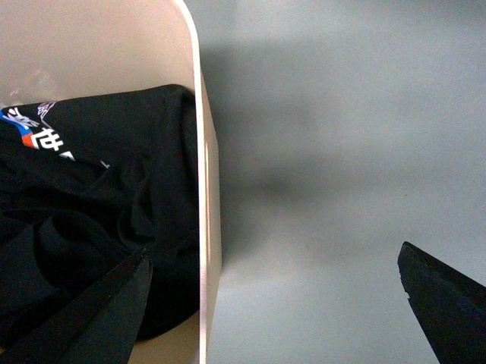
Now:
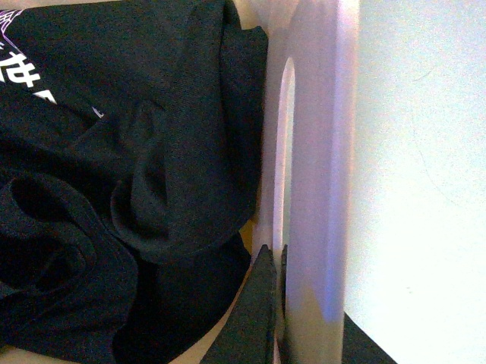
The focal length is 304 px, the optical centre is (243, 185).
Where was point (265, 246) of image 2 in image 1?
on the gripper
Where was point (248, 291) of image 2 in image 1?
on the gripper
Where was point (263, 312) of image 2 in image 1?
on the gripper
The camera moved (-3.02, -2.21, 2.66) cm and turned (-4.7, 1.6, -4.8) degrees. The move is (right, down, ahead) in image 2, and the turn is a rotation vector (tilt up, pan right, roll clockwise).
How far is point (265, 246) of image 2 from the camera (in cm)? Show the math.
Match in image 1: it moves with the camera, so can't triangulate
Depth by eye: about 9.3 cm
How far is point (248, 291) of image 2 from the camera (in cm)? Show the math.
Match in image 1: it moves with the camera, so can't triangulate
Depth by eye: about 7.4 cm
